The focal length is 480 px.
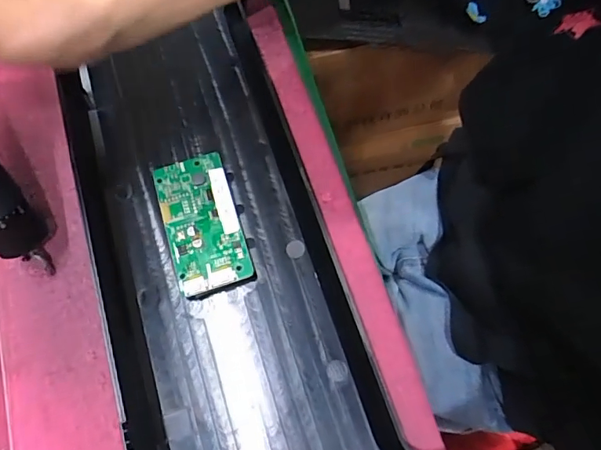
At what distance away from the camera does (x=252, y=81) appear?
1.217 feet

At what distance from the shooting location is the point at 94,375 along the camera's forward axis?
30.2 centimetres

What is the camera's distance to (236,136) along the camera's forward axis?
35.3cm

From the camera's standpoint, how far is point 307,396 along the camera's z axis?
0.29 m

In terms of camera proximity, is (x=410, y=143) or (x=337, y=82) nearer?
(x=337, y=82)

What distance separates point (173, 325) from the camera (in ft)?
1.01

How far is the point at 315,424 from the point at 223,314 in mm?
88

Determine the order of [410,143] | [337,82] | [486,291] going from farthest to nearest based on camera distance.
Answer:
1. [410,143]
2. [337,82]
3. [486,291]

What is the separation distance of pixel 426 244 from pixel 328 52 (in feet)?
1.11

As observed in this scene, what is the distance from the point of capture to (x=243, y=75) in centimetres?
37.1

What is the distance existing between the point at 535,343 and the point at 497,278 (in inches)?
2.53

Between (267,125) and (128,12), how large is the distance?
0.412 feet

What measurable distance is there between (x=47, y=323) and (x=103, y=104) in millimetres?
165

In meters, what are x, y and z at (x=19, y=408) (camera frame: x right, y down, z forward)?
(-0.171, 0.112, 0.293)

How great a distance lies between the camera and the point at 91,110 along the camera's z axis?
362 mm

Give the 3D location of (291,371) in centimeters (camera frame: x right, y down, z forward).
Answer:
(-0.6, 9.0, 29.6)

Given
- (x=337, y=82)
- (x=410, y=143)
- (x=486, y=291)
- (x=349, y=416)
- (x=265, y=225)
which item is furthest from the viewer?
(x=410, y=143)

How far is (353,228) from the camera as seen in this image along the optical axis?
33.0cm

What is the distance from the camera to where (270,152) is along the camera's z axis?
13.67 inches

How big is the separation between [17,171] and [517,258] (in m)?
0.40

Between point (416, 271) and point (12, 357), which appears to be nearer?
point (12, 357)

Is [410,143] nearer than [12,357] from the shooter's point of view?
No

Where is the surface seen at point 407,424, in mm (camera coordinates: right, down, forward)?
(64, 119, 288)
